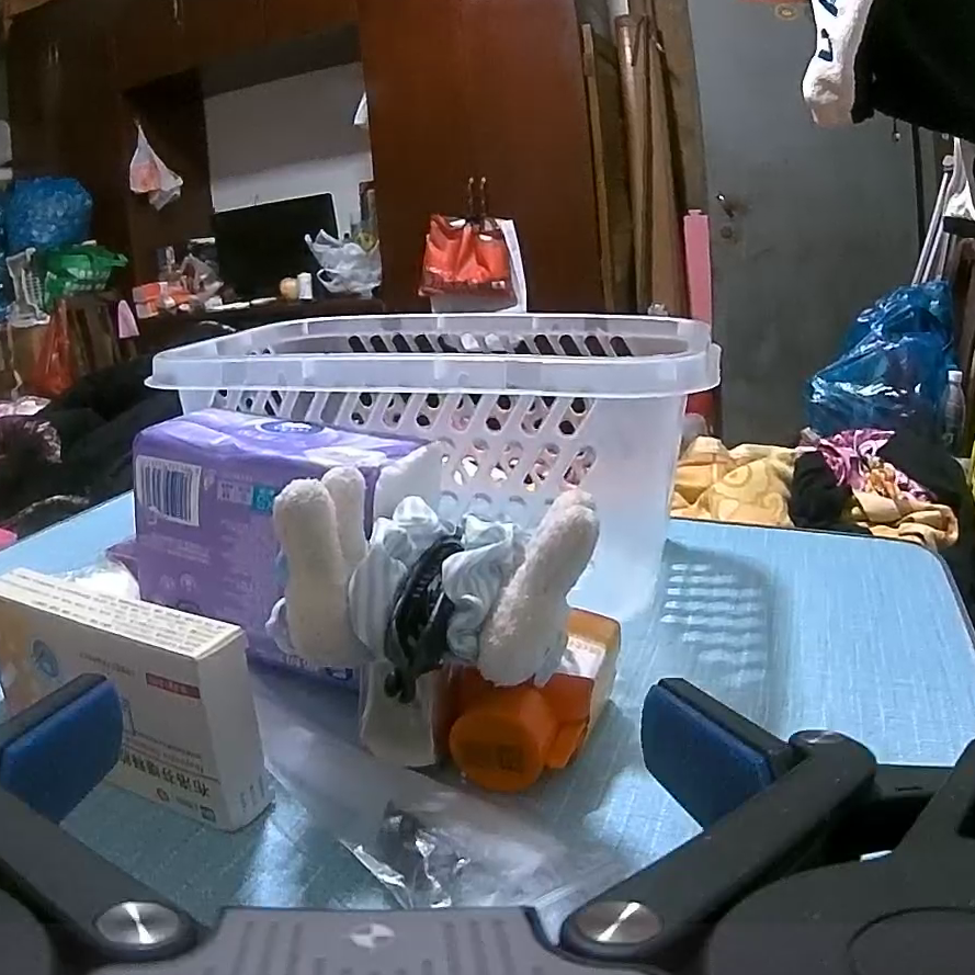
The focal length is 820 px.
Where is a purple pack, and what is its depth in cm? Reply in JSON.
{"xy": [240, 514], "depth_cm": 31.8}
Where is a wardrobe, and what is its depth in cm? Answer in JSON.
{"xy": [394, 84], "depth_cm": 251.1}
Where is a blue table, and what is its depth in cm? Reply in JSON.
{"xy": [811, 624], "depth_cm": 34.9}
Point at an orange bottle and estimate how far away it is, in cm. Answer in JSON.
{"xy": [520, 728], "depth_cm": 24.7}
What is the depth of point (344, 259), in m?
2.91
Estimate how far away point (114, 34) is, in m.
2.93
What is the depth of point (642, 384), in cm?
31.3
